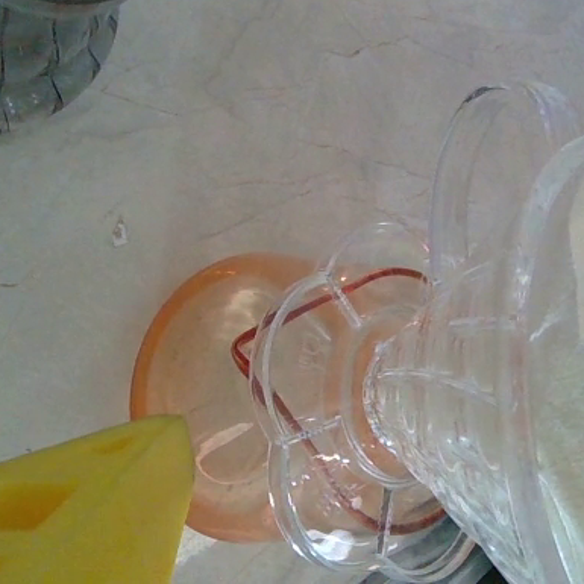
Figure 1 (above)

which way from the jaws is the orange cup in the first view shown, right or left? Left
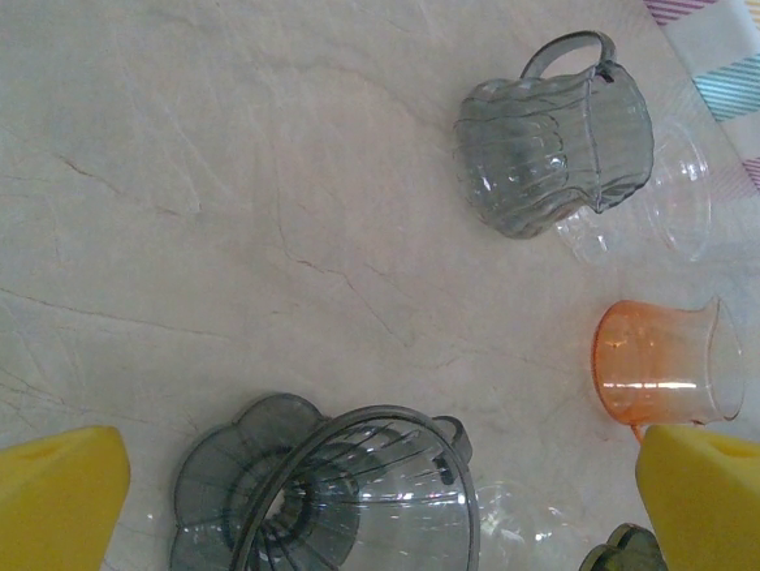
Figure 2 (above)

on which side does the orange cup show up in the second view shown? Right
